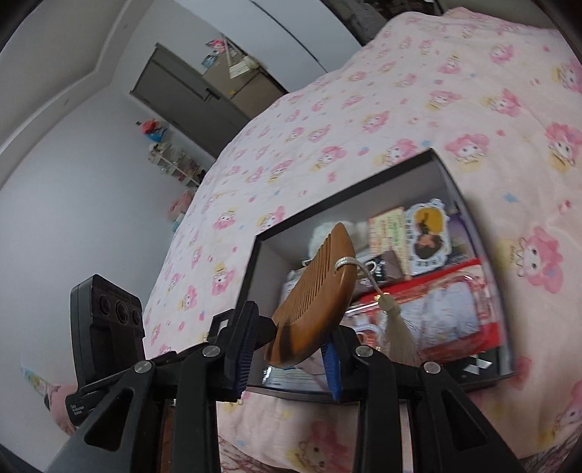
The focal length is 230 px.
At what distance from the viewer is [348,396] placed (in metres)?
0.062

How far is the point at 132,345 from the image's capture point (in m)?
0.144

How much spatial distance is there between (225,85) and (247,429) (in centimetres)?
232.9

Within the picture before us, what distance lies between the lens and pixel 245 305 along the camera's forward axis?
4.39 inches

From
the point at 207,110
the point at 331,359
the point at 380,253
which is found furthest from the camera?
the point at 207,110

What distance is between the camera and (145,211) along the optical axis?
6.888 feet

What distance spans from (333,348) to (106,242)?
2.390 metres

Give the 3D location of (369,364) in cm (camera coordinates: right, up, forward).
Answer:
(2.7, -4.4, 6.8)

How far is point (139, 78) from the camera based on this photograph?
1960mm

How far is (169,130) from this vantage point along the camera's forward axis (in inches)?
98.25

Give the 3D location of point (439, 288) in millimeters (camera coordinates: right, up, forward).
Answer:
(140, -47, 182)

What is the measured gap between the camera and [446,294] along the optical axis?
17.2 cm

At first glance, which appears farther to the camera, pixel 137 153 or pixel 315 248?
pixel 137 153

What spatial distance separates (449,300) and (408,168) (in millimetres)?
156

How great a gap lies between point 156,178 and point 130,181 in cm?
32.6

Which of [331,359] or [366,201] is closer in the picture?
[331,359]

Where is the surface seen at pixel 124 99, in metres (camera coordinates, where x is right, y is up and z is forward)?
(-2.219, 1.885, 2.098)

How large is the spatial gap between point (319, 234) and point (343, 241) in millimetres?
217

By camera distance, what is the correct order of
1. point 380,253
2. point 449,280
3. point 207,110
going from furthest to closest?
1. point 207,110
2. point 380,253
3. point 449,280

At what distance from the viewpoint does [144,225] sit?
6.722ft

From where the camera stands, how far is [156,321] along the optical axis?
2.249ft

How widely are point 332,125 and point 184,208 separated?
197.7 cm
